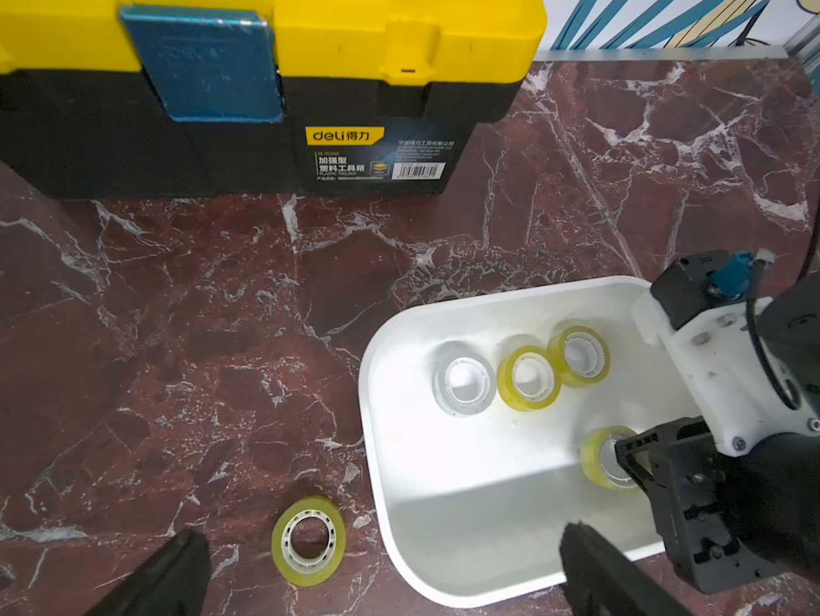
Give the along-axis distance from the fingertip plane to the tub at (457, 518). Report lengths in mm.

122

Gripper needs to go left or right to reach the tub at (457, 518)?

right

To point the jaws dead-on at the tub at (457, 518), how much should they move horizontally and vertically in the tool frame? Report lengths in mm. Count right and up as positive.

[54, -149]

